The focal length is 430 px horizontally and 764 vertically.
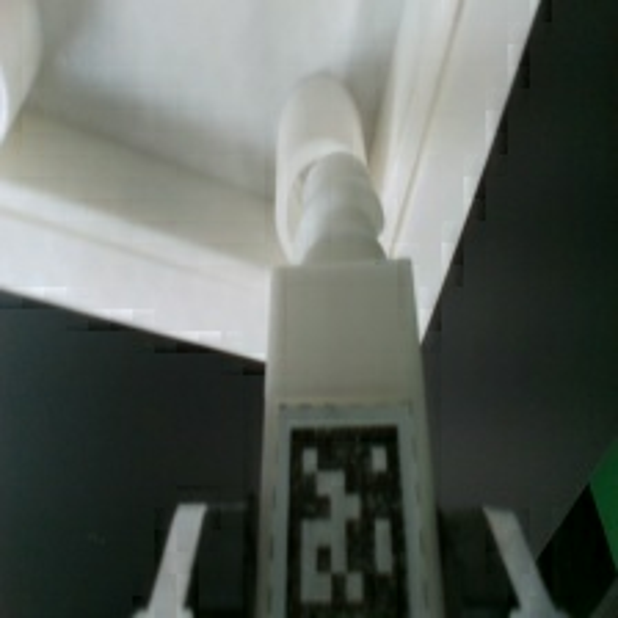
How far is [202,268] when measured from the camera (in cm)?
15.6

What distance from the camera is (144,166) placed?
0.16m

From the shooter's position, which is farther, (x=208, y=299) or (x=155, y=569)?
(x=155, y=569)

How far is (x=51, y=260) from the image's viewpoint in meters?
0.15

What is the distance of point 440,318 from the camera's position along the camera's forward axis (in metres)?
0.21

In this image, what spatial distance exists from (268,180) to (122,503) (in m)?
0.16

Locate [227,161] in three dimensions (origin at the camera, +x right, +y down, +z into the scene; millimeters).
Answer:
(-33, -31, 167)

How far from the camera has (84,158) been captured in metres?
0.16

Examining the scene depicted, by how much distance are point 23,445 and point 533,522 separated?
300 mm

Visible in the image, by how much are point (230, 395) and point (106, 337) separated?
0.197 feet

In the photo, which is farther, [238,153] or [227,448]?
[227,448]

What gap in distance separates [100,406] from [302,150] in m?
0.15

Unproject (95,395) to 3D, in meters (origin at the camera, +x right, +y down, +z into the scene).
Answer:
(-0.110, 0.026, 0.220)

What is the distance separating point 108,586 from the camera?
0.959 ft

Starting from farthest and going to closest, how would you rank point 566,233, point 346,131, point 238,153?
point 566,233 > point 238,153 > point 346,131

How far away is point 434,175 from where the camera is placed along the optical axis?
0.14 meters

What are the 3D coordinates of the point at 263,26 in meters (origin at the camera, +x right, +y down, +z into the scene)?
(-0.017, -0.053, 0.148)

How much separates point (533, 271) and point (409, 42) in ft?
0.32

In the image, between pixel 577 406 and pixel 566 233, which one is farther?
pixel 577 406

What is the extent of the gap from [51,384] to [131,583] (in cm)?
11.1

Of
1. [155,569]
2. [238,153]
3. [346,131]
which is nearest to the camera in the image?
[346,131]

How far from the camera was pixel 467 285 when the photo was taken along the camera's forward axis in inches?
7.83

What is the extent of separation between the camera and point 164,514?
0.26 meters
